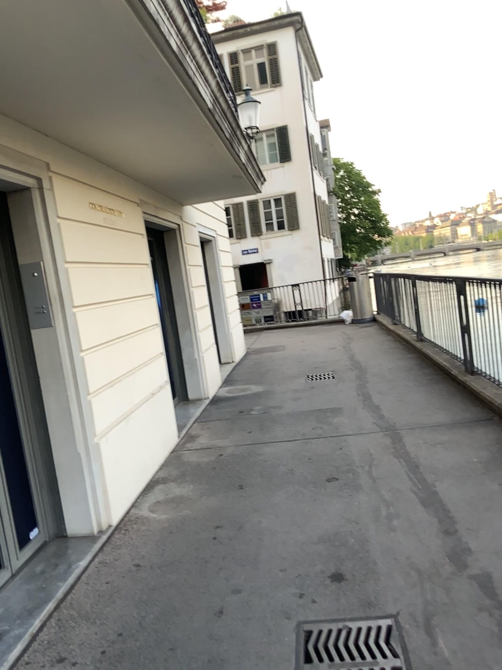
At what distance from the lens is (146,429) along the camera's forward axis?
4.46 metres

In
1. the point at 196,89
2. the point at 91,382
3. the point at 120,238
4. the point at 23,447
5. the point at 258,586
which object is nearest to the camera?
the point at 258,586

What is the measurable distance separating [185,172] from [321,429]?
259 cm

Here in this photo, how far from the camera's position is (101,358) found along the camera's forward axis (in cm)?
379

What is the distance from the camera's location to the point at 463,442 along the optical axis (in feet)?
13.6

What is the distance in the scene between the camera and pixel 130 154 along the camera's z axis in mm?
3967

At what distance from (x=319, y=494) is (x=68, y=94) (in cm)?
269

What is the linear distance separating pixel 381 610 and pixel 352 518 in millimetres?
841

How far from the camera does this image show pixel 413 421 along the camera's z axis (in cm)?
478

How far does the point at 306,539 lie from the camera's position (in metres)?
3.01

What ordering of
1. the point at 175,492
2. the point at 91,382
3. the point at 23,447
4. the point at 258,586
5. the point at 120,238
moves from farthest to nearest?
the point at 120,238 → the point at 175,492 → the point at 91,382 → the point at 23,447 → the point at 258,586

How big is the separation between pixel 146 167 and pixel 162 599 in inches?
127

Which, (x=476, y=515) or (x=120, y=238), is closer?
(x=476, y=515)

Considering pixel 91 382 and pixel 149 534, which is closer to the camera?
pixel 149 534

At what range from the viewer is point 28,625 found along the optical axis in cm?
250

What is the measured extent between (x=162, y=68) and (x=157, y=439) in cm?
302

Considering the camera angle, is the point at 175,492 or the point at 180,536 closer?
the point at 180,536

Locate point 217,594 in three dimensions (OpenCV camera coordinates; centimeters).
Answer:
(-16, 122, 260)

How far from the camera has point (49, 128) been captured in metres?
3.14

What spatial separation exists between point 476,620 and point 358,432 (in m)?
2.57

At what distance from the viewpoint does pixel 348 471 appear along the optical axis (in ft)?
12.8

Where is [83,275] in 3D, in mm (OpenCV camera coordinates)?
(-1105, -382, 3652)

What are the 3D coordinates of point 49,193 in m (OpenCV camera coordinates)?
(-1.18, -0.81, 3.24)
